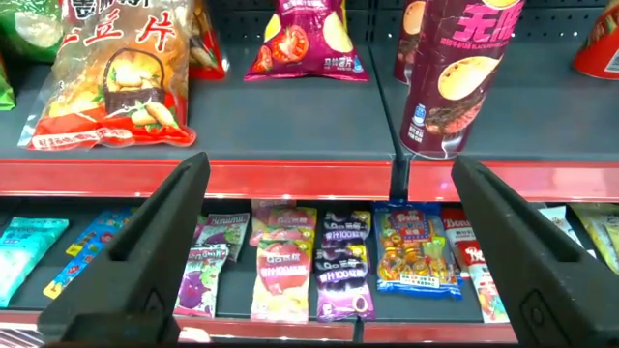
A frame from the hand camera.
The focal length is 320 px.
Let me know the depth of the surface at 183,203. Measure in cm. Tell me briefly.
It's about 9.6 centimetres away.
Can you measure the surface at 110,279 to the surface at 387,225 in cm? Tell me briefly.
Close to 68.1 centimetres.
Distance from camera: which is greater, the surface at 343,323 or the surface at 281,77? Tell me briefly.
The surface at 343,323 is more distant.
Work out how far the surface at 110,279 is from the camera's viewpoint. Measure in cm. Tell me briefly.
Close to 6.9 centimetres.
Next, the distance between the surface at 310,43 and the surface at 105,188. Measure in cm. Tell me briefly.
Straight line: 29.1 centimetres.
